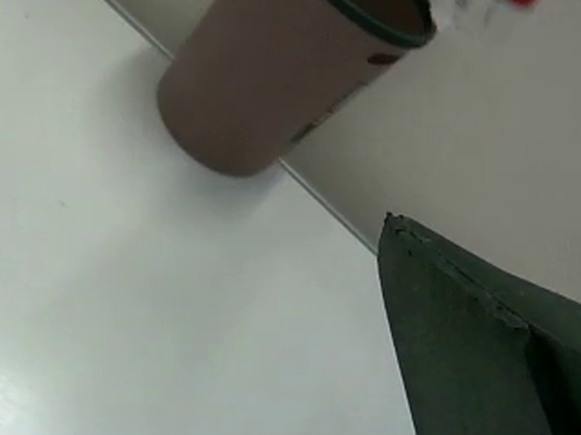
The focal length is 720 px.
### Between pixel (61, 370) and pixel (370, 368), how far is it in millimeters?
approx. 335 mm

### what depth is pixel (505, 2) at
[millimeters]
approx. 502 mm

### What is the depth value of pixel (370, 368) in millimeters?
approx. 749 mm

